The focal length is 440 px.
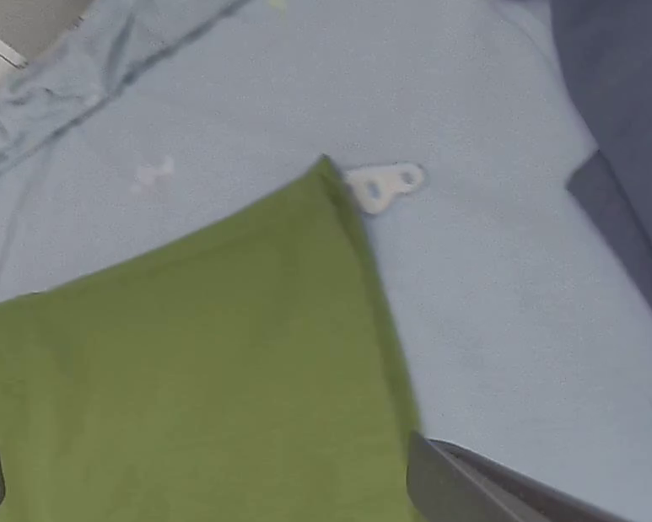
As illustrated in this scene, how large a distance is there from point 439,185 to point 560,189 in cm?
6.2

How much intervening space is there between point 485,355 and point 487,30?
201 mm

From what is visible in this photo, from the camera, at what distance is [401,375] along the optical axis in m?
0.20

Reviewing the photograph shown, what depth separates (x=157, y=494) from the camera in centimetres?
20.5

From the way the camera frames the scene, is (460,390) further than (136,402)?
No

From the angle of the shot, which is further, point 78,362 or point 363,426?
point 78,362

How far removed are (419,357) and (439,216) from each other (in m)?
0.07

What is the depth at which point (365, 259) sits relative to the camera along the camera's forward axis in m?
0.24

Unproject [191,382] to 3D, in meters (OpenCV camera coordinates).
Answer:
(-0.074, 0.070, 0.236)

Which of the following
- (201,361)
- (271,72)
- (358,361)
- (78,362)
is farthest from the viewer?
(271,72)

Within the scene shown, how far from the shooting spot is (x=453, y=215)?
0.23 meters

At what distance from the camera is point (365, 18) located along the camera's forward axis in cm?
33.1

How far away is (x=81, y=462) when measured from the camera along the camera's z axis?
0.759 feet

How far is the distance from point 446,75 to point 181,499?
0.939 feet

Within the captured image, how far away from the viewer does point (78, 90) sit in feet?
1.84

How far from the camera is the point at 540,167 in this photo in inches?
8.44

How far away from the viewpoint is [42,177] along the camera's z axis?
54.5 centimetres

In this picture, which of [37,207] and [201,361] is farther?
[37,207]

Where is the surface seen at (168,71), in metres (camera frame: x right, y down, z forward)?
(-0.181, -0.231, 0.476)

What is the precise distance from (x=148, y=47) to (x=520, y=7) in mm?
445

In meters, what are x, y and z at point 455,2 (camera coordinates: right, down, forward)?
(0.101, -0.178, 0.288)

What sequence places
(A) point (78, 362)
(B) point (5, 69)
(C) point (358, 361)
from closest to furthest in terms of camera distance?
(C) point (358, 361)
(A) point (78, 362)
(B) point (5, 69)

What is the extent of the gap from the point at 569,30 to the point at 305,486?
0.876ft
